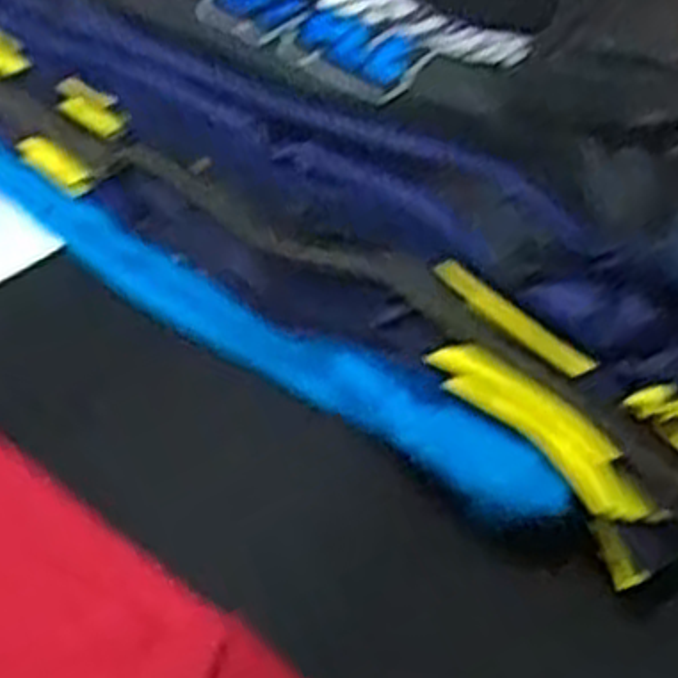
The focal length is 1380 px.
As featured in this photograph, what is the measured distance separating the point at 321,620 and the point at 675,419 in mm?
242

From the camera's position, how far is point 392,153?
75.7 cm

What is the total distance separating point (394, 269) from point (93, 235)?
0.765ft

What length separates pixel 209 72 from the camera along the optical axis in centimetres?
82.6

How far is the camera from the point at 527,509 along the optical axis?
0.737 meters

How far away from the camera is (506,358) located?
2.441 ft

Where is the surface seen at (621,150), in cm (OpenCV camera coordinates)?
(14.4, -9.6, 70.9)

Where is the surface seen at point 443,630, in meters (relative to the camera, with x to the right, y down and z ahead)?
(0.061, 0.169, 0.792)

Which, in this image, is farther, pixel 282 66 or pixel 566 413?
pixel 282 66

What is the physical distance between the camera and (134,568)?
2.430 ft

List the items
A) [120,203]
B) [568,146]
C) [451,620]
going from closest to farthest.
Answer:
[568,146] → [451,620] → [120,203]

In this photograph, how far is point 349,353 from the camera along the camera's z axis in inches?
31.82

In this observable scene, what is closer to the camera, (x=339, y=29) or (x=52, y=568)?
(x=52, y=568)

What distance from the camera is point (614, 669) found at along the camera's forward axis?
29.88 inches

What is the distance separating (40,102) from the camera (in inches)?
35.46

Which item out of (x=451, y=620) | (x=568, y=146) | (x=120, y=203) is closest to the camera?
(x=568, y=146)

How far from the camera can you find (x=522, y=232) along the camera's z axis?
2.369 feet

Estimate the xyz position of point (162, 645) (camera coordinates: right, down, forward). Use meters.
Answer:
(-0.092, 0.161, 0.716)

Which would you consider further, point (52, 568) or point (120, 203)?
point (120, 203)

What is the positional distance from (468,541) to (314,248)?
19.3 centimetres

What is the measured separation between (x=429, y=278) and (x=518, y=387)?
0.264 ft

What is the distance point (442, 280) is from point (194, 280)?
184mm

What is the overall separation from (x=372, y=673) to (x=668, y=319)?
0.269 meters
